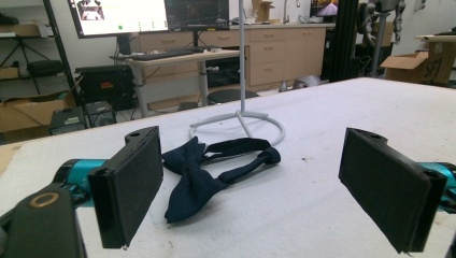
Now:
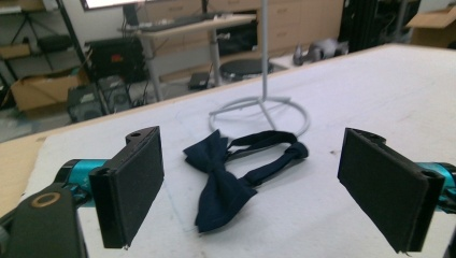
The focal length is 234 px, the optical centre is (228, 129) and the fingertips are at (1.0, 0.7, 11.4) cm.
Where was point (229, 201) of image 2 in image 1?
[199, 193]
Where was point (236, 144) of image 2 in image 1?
[212, 150]
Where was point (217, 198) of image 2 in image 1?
[189, 193]
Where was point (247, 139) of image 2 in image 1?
[224, 144]
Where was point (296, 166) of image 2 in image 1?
[268, 170]
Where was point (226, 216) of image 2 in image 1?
[194, 208]
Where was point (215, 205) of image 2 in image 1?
[185, 198]
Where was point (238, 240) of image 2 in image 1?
[206, 231]
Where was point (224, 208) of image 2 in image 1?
[193, 201]
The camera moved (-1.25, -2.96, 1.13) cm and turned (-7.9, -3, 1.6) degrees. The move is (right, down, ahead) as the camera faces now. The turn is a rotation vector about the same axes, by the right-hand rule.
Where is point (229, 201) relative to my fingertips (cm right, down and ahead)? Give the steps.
In image 1: (199, 193)
Lens distortion: small
With the camera's turn undone = (199, 193) rotated by (7.9, 3, -1.6) degrees = (213, 160)
Disparity in y = 160 - 201 = -41 px
Pixels from centre = 160 - 129 = 31 px
Depth = (focal length · move down - pixels from centre · move ahead) / disparity = (234 · (-2.96) - 31 · 1.13) / (-41) = (-692.64 - 35.03) / (-41) = -727.67 / (-41) = 17.7 cm
Right of the camera = (x - centre x) · depth / focal length = (229 - 228) · 17.7 / 234 = 0.1 cm
Down from the camera = (y - centre y) · depth / focal length = (201 - 129) · 17.7 / 234 = 5.4 cm
Offset = (right, down, depth) - fingertips = (0.1, 5.4, 17.7) - (1.0, 0.7, 11.4) = (-0.9, 4.7, 6.3) cm
Would the fingertips close on that exact spot? no
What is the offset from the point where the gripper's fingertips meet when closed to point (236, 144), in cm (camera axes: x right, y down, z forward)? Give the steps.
In image 1: (212, 150)
Lens distortion: small
With the camera's turn undone = (212, 150) rotated by (7.9, 3, -1.6) degrees = (224, 118)
Disparity in y = 118 - 144 = -26 px
Pixels from centre = 118 - 129 = -11 px
Depth = (focal length · move down - pixels from centre · move ahead) / disparity = (234 · (-2.96) - (-11) · 1.13) / (-26) = (-692.64 - (-12.43)) / (-26) = -680.21 / (-26) = 26.2 cm
Right of the camera = (x - centre x) · depth / focal length = (236 - 228) · 26.2 / 234 = 0.9 cm
Down from the camera = (y - centre y) · depth / focal length = (144 - 129) · 26.2 / 234 = 1.7 cm
Offset = (right, down, depth) - fingertips = (0.9, 1.7, 26.2) - (1.0, 0.7, 11.4) = (-0.1, 1.0, 14.8) cm
Would the fingertips close on that exact spot? no
